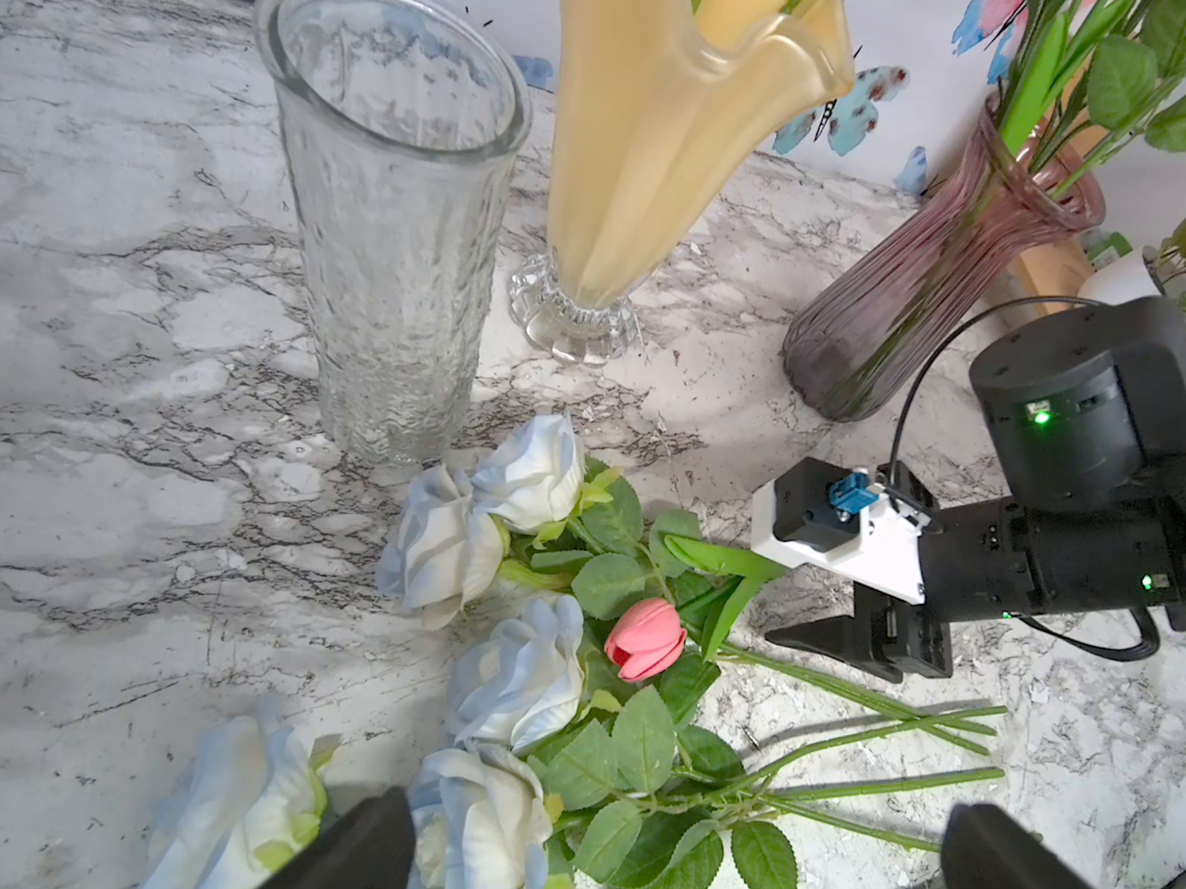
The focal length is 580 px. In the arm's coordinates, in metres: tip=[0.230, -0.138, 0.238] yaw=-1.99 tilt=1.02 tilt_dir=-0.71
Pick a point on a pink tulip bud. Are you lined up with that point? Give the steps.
Pink tulip bud: at (647, 636)
Going straight down, the gripper lands at: (504, 830)
Error right in the image ≈ 0.061 m
Error up in the image ≈ 0.079 m
Image right, in the arm's axes = (cos(yaw), sin(yaw)) = (cos(-1.99), sin(-1.99)) = (-0.407, -0.913)
Image up, in the arm's axes = (-sin(yaw), cos(yaw)) = (0.913, -0.407)
Move = error right · image right + error up · image up = 0.061 · (-0.407, -0.913) + 0.079 · (0.913, -0.407) = (0.047, -0.088) m
Goal = tip + move = (0.230, -0.138) + (0.047, -0.088) = (0.277, -0.226) m
Length of the move = √(0.047² + (-0.088)²) = 0.100 m
Lined up (within 0.02 m)? 0.100 ≥ 0.02, so no
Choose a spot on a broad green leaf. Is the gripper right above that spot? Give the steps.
Broad green leaf: at (762, 850)
Going straight down, the gripper lands at: (504, 830)
Error right in the image ≈ 0.137 m
Error up in the image ≈ -0.009 m
Image right, in the arm's axes = (cos(yaw), sin(yaw)) = (cos(-1.99), sin(-1.99)) = (-0.407, -0.913)
Image up, in the arm's axes = (-sin(yaw), cos(yaw)) = (0.913, -0.407)
Move = error right · image right + error up · image up = 0.137 · (-0.407, -0.913) + (-0.009) · (0.913, -0.407) = (-0.064, -0.121) m
Goal = tip + move = (0.230, -0.138) + (-0.064, -0.121) = (0.166, -0.259) m
Length of the move = √((-0.064)² + (-0.121)²) = 0.137 m
Lined up (within 0.02 m)? 0.137 ≥ 0.02, so no
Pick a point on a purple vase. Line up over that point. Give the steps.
Purple vase: at (882, 318)
Going straight down, the gripper lands at: (504, 830)
Error right in the image ≈ 0.208 m
Error up in the image ≈ 0.288 m
Image right, in the arm's axes = (cos(yaw), sin(yaw)) = (cos(-1.99), sin(-1.99)) = (-0.407, -0.913)
Image up, in the arm's axes = (-sin(yaw), cos(yaw)) = (0.913, -0.407)
Move = error right · image right + error up · image up = 0.208 · (-0.407, -0.913) + 0.288 · (0.913, -0.407) = (0.178, -0.307) m
Goal = tip + move = (0.230, -0.138) + (0.178, -0.307) = (0.408, -0.445) m
Length of the move = √(0.178² + (-0.307)²) = 0.355 m
Lined up already (within 0.02 m)? 0.355 ≥ 0.02, so no
